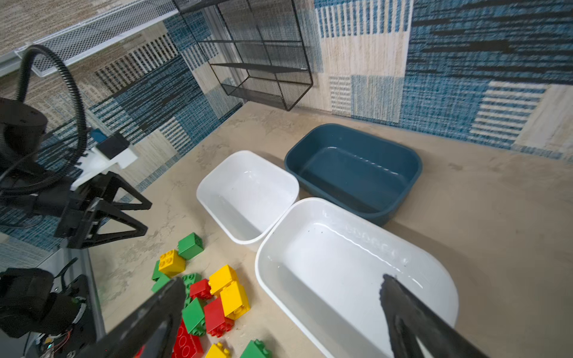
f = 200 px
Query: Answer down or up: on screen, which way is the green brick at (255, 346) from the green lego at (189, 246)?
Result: Down.
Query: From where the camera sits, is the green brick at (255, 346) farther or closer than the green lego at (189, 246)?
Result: Closer.
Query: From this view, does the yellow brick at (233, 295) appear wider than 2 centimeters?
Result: Yep.
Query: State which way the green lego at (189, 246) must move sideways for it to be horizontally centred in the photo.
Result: Right.
